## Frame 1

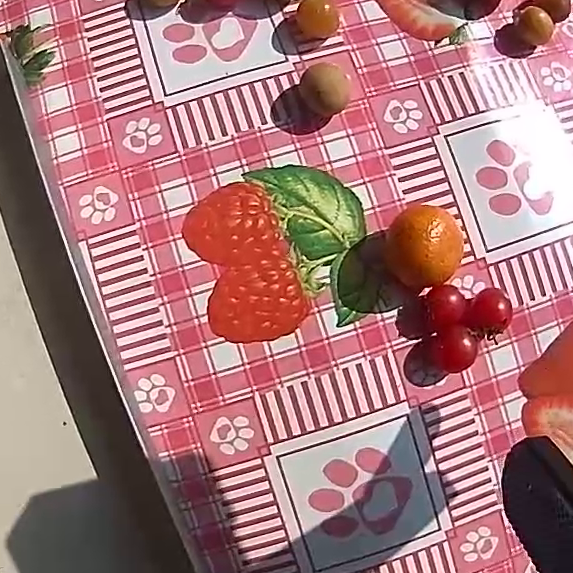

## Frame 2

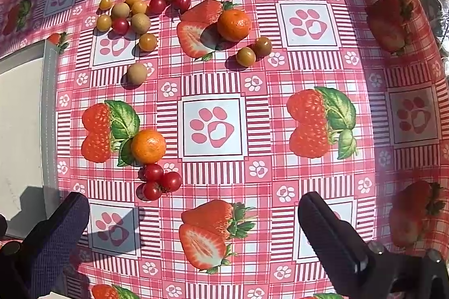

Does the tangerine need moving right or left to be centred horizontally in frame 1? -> Left
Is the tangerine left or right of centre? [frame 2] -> Left
